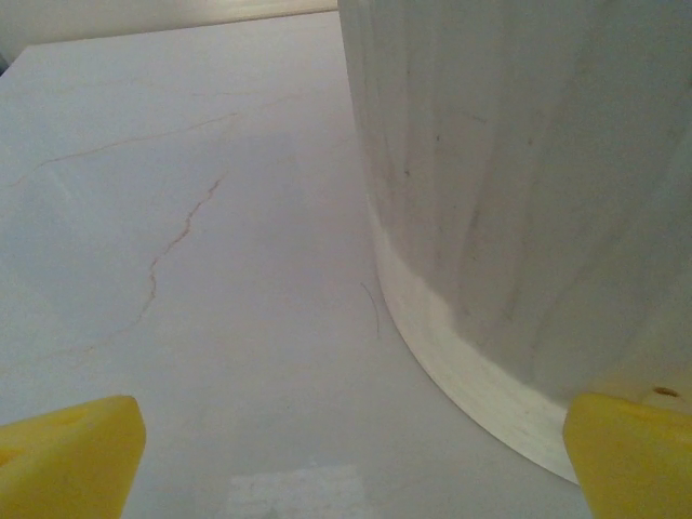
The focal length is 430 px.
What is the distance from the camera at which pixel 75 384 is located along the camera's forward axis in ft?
0.563

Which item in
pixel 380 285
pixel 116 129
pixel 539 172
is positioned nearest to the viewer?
pixel 539 172

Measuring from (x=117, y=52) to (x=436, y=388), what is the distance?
38.4cm

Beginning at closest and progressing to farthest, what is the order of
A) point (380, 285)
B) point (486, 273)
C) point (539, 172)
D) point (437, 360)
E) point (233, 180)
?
point (539, 172)
point (486, 273)
point (437, 360)
point (380, 285)
point (233, 180)

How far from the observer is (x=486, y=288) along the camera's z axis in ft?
0.320

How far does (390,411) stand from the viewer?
15.4 centimetres

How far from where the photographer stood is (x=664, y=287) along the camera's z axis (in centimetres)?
6.6

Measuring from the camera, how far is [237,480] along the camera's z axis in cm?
14.4

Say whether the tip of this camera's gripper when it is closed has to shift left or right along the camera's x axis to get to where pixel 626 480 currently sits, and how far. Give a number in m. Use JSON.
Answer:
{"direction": "right", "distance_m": 0.048}

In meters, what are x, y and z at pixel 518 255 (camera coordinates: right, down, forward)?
(0.034, -0.001, 0.084)

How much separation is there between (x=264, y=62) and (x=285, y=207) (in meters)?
0.167

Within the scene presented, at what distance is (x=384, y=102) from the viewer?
90 millimetres

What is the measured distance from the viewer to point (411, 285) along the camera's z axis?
12.8 centimetres

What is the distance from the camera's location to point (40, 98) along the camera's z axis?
32.4cm

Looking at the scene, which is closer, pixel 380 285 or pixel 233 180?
pixel 380 285

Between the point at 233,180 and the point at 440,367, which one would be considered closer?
the point at 440,367

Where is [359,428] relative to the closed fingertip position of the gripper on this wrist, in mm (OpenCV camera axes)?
(3, 26, 58)

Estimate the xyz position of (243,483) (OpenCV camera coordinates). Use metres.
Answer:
(-0.035, 0.076, 0.143)

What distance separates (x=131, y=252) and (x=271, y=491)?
0.139m

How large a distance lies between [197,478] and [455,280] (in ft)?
0.371

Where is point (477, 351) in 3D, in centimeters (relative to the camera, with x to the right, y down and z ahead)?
(3.6, 2.6, 11.8)

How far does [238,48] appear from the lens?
34.9 cm

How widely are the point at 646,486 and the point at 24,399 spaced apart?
0.206 m

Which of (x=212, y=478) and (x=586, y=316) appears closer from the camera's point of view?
(x=586, y=316)

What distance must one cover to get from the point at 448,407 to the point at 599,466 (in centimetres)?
7.3

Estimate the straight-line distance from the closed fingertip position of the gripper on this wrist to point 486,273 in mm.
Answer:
43

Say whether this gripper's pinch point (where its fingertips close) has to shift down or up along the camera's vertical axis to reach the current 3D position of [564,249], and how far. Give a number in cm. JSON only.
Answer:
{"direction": "up", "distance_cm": 3.7}
